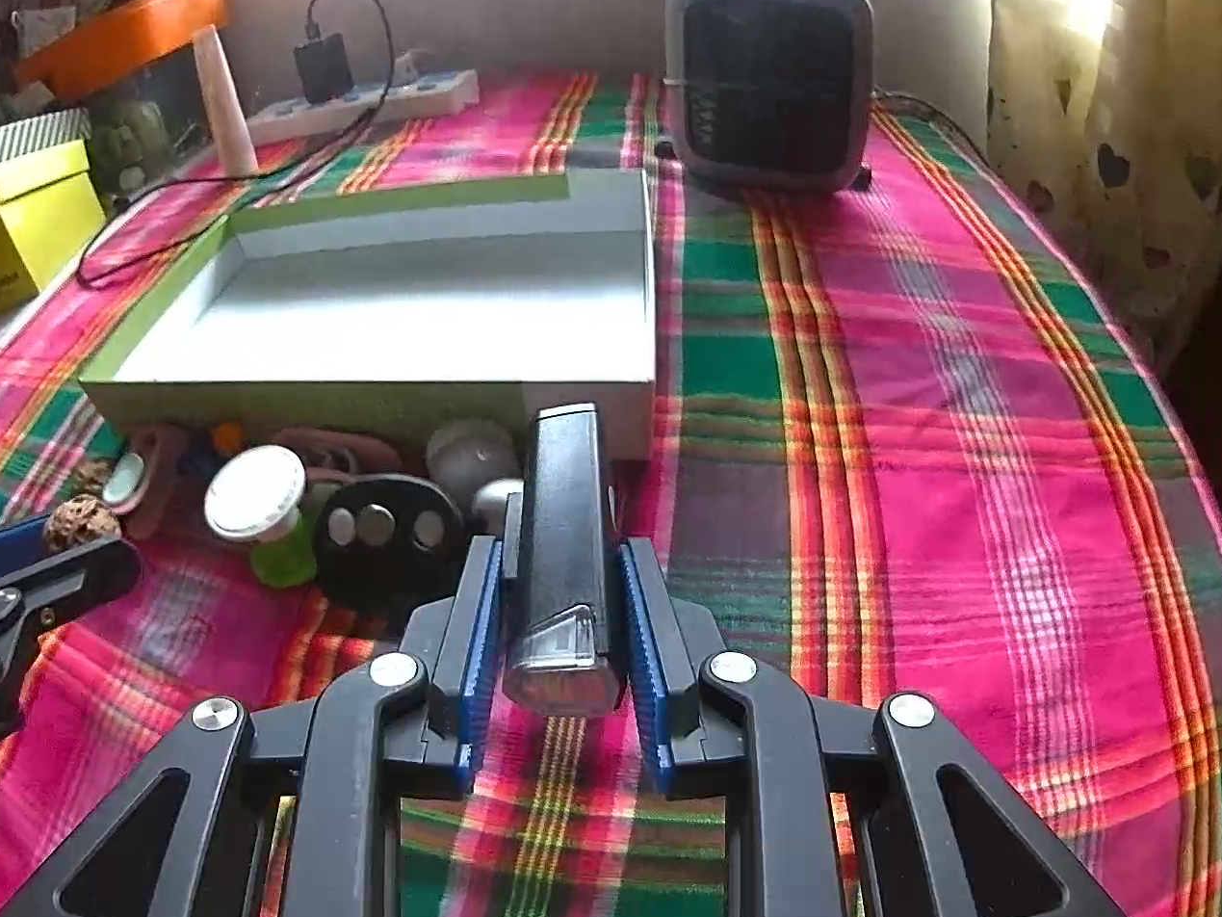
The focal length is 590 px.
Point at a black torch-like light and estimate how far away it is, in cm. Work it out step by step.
Location: (559, 531)
Edge pixels: (520, 555), (617, 565)
Apparent size = √((617 - 520)² + (565 - 555)²) = 98 px
Real size ≈ 1.8 cm
Depth = focal length × real size / apparent size = 590 × 1.8 / 98 = 10.8 cm
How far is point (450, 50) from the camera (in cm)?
58.3
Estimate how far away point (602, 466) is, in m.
0.12
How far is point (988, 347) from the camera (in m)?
0.21
